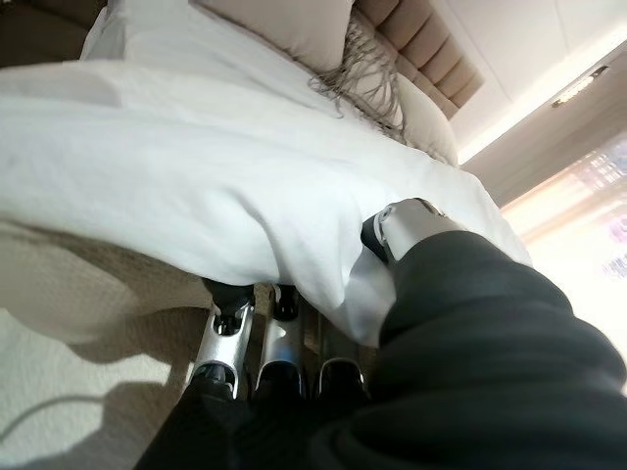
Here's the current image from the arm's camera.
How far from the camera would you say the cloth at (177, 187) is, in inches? approximately 3 inches
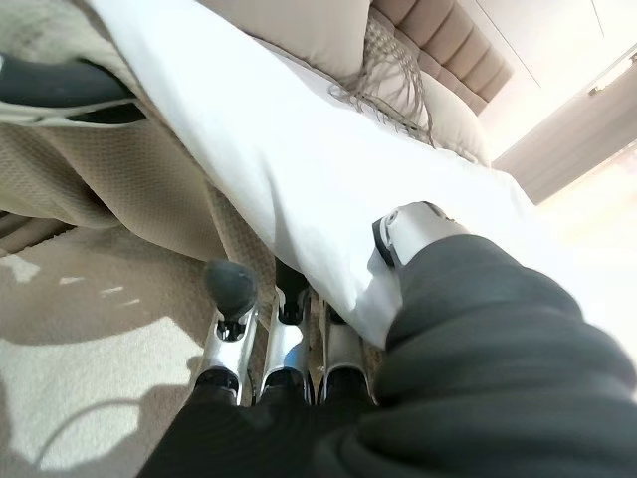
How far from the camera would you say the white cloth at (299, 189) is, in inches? approximately 4 inches
